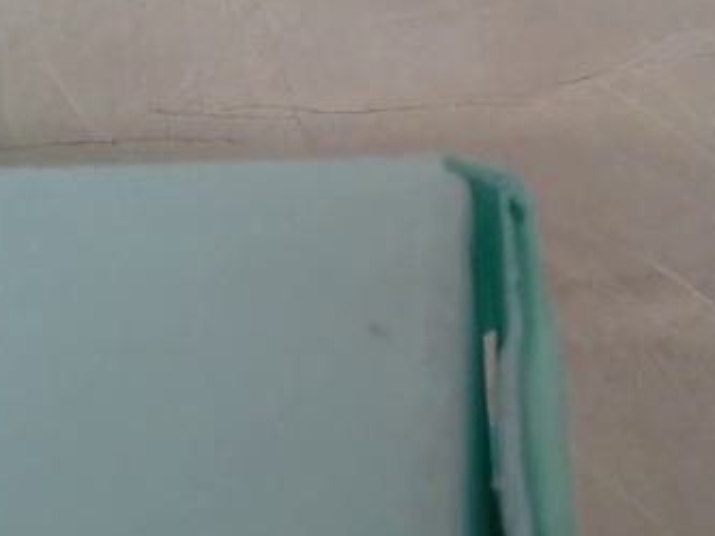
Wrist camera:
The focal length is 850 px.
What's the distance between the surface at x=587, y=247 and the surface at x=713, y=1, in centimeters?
About 6.1 cm
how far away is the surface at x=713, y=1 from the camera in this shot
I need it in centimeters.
About 16.4 cm
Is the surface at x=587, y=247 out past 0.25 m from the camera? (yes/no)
No
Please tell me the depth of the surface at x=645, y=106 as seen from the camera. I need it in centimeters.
About 15.7 cm
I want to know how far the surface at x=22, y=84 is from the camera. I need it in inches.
About 7.5 in
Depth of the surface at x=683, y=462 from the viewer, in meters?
About 0.127 m
